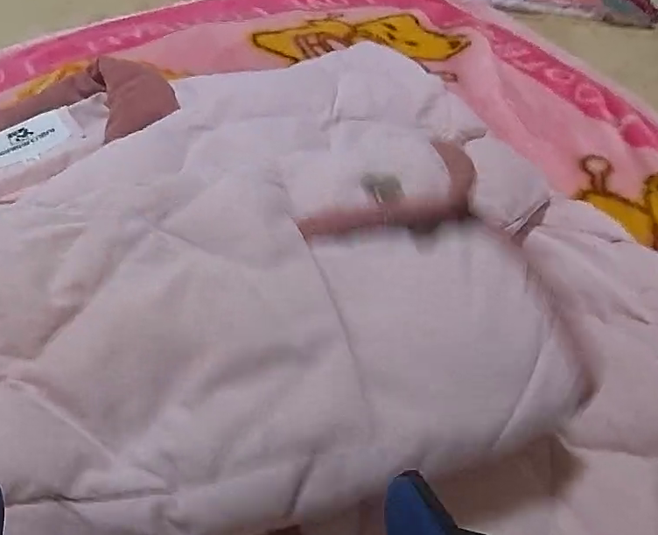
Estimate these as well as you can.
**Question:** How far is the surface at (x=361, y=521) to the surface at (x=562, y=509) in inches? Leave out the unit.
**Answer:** 3.0

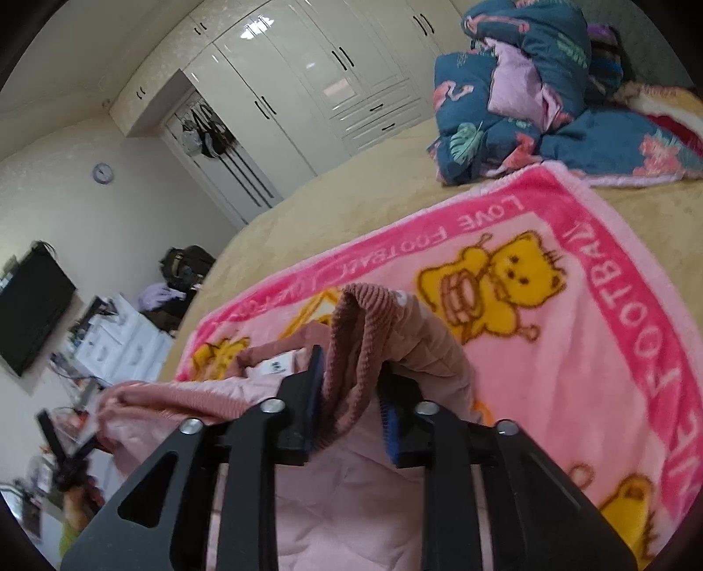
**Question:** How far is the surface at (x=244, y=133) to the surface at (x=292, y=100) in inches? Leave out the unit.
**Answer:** 21.1

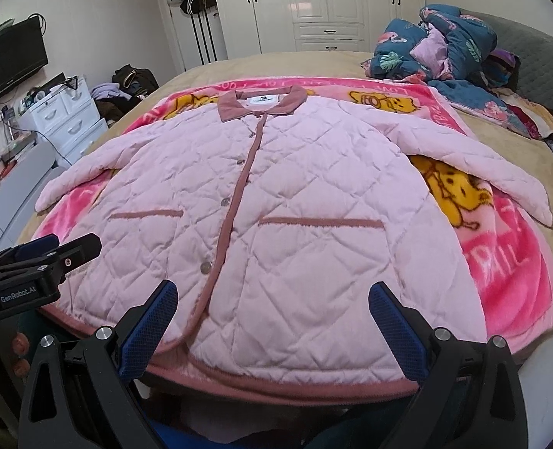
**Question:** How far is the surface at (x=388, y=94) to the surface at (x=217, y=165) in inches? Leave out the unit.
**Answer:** 24.3

